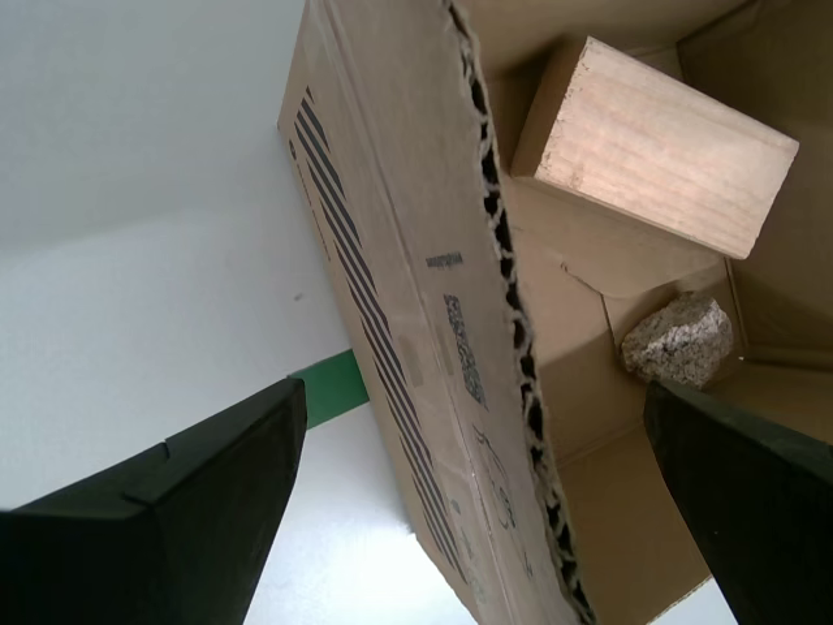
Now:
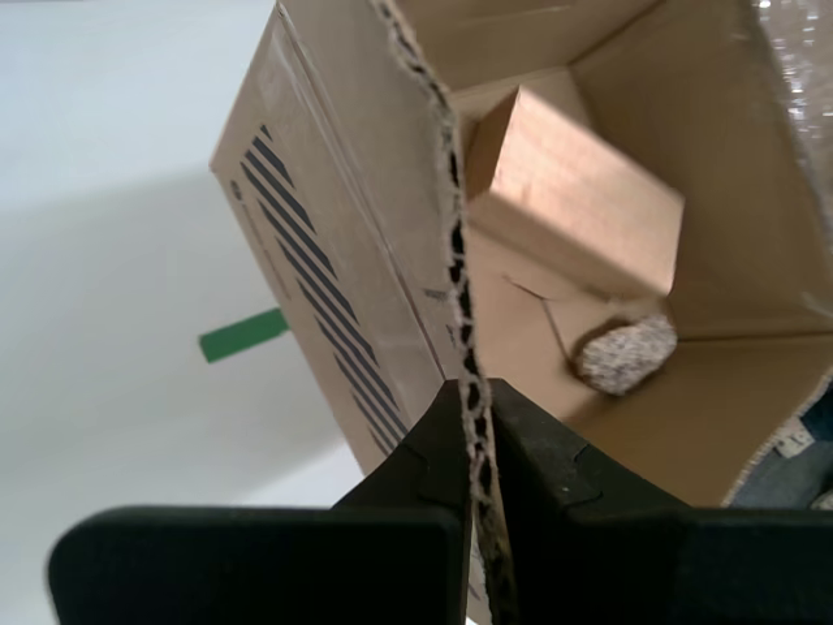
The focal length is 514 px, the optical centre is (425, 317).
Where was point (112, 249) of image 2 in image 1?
out of view
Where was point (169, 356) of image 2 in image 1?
[220, 140]
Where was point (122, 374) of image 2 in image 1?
[160, 152]
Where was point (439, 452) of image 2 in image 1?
on the gripper
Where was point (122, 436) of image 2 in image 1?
[156, 231]
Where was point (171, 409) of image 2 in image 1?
[216, 209]
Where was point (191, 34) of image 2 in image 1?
out of view
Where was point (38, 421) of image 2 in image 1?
[55, 191]
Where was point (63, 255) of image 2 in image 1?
out of view
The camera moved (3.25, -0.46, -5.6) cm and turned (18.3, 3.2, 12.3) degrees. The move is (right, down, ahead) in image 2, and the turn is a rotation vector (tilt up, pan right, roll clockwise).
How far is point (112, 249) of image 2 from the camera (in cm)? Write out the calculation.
Match in image 1: out of view, so can't triangulate
Depth: about 27.4 cm
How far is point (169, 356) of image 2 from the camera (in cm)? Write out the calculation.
Match in image 1: (220, 140)
Lens distortion: small
With the camera's turn undone = (220, 140) rotated by (-18.3, -3.2, -12.3) degrees = (180, 356)
Shift in x = 180 - 169 = 11 px
Pixels from centre = 180 - 425 = -245 px
Depth = (focal length * move right - pixels from centre * move ahead) / shift = (514 * 3.25 - (-245) * (-5.6)) / 11 = (1670.5 - 1372) / 11 = 298.5 / 11 = 27.1 cm
